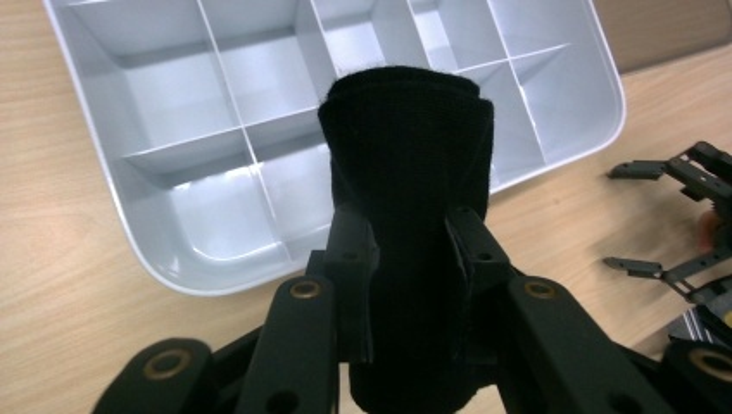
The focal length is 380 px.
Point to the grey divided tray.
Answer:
[173, 266]

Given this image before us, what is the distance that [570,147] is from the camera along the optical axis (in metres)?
0.269

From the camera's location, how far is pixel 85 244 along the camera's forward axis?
21.9cm

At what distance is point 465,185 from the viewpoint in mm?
105

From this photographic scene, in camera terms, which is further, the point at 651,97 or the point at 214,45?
the point at 651,97

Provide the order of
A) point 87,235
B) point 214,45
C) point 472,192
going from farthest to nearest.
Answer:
point 87,235, point 214,45, point 472,192

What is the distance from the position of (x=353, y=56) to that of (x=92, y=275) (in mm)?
224

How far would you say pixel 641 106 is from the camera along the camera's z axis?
372mm

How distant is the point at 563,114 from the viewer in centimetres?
29.7

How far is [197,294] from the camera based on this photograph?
16.1 centimetres

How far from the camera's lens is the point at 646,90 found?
37.6 cm

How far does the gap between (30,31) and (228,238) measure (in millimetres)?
166

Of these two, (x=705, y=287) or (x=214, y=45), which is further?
(x=705, y=287)

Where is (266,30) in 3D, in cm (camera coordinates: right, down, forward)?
(-7.0, -12.4, 26.0)

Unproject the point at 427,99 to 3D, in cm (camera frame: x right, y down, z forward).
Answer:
(1.4, -2.5, 8.8)

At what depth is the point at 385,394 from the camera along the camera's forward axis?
0.332ft

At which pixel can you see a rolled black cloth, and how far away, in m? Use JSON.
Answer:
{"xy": [406, 173], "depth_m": 0.092}

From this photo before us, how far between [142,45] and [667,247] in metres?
0.476

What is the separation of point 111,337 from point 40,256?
2.39 inches
